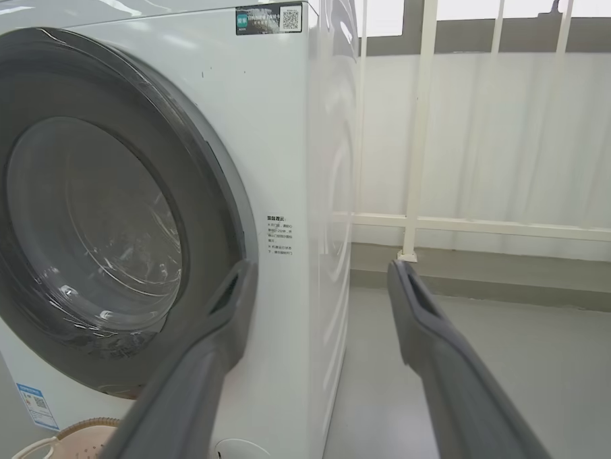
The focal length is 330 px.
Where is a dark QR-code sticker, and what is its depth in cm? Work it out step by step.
Position in the image: (262, 19)
Edge pixels: (235, 20), (301, 17)
Apparent span = sqrt((301 - 235)^2 + (20 - 17)^2) = 66 px
True span: about 6.3 cm
Depth = focal length * true span / apparent span = 330 * 6.3 / 66 = 31.5 cm
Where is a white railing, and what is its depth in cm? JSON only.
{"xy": [411, 221], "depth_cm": 112.1}
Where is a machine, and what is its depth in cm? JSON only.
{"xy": [133, 98], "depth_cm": 31.7}
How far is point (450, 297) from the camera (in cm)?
112.0
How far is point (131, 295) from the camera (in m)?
0.500
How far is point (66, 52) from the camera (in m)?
0.322
